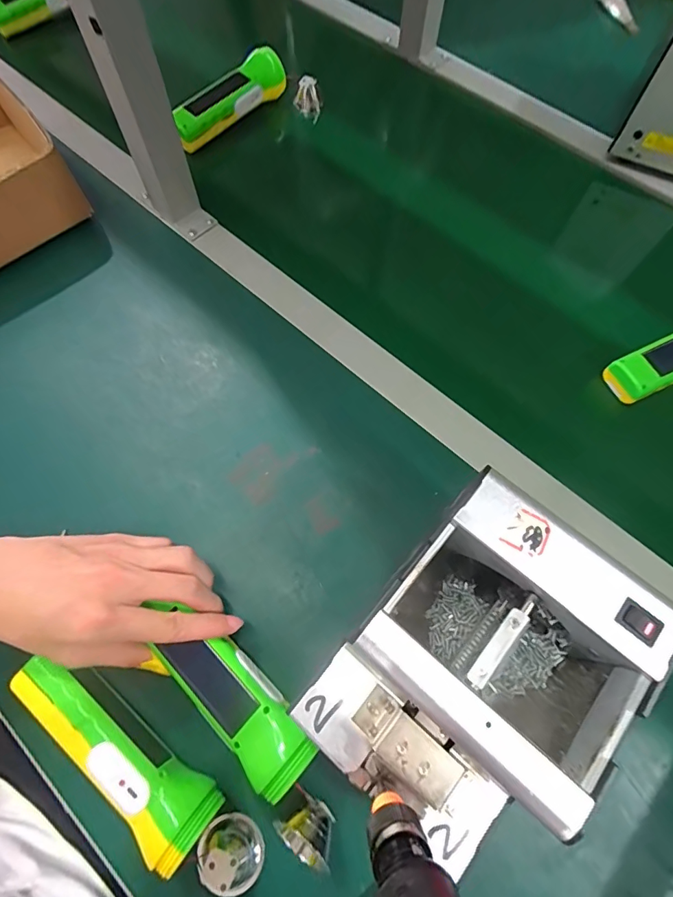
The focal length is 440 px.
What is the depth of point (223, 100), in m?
0.524
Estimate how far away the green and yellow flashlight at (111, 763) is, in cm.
30.7
